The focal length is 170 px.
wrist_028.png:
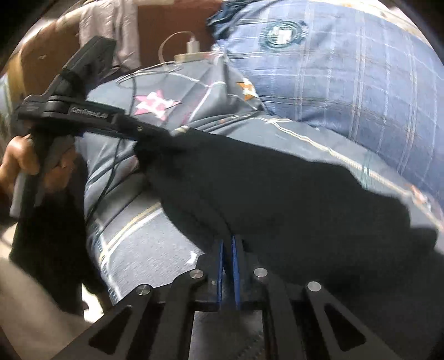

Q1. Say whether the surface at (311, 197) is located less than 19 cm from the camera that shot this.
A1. yes

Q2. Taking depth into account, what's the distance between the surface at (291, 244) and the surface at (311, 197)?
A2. approx. 4.6 cm

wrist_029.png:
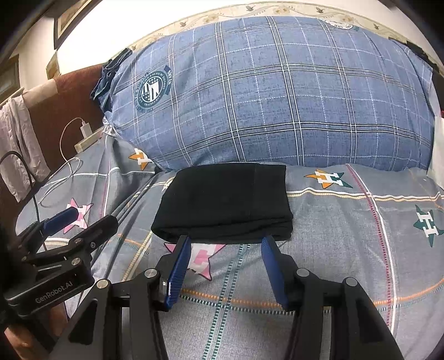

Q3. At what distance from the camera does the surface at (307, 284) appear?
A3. approx. 6.5 cm

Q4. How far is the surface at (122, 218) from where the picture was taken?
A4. approx. 35.4 cm

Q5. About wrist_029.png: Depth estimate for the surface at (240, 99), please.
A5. approx. 37.8 cm

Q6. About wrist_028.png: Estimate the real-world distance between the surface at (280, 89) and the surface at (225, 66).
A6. approx. 17.4 cm

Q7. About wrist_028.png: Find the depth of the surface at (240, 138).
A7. approx. 28.7 cm

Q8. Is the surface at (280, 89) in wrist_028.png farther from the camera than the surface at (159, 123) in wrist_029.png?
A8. no

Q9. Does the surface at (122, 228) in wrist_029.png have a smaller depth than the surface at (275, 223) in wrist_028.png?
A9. no

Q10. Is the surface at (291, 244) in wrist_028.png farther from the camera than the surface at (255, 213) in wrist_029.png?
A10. no

